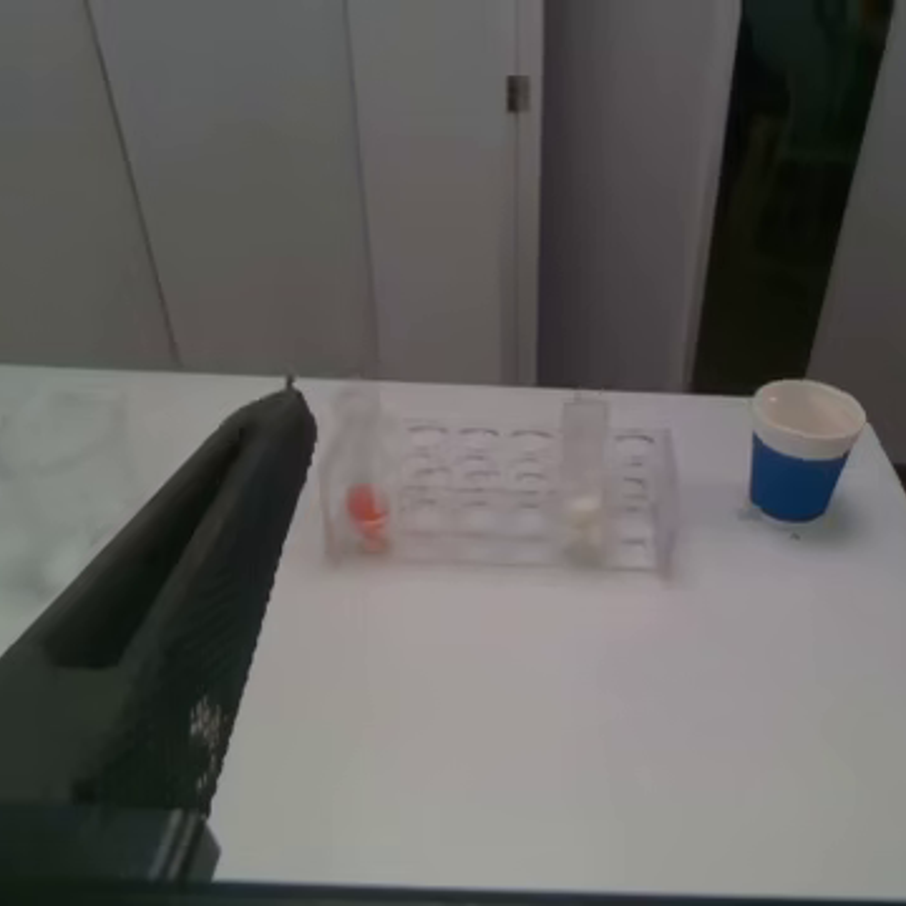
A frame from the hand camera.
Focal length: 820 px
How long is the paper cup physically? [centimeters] End to end, the paper cup spans about 10.1 cm.
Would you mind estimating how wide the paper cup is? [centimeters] To grasp the paper cup, the gripper must open about 6.4 cm.
